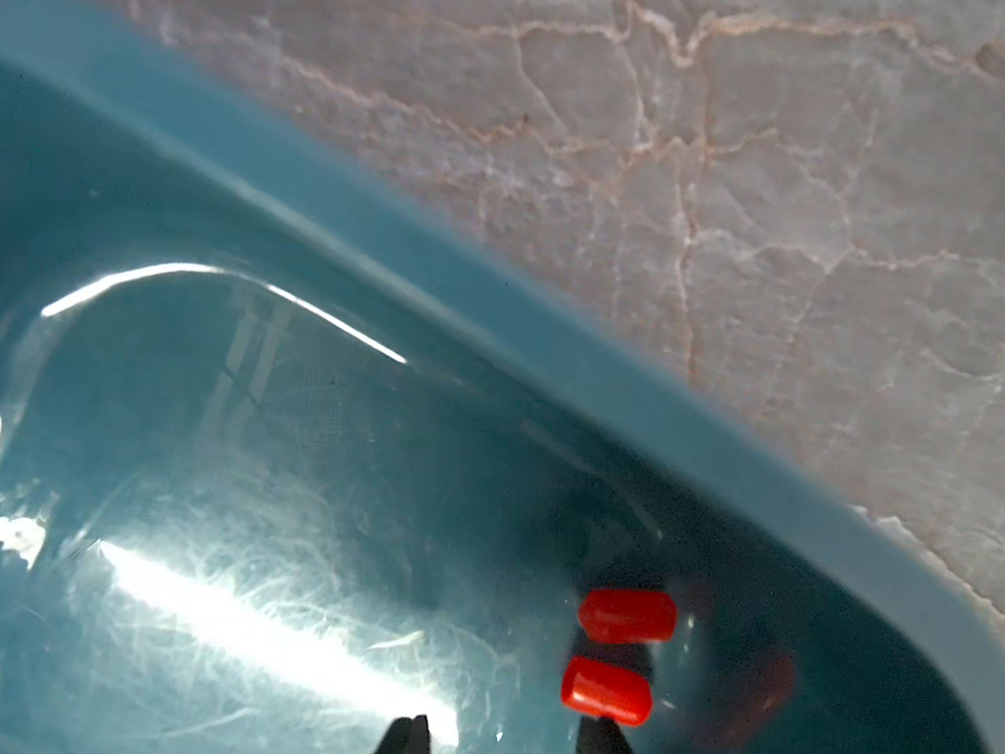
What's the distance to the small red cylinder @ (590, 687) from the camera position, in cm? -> 11
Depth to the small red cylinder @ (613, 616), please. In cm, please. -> 11
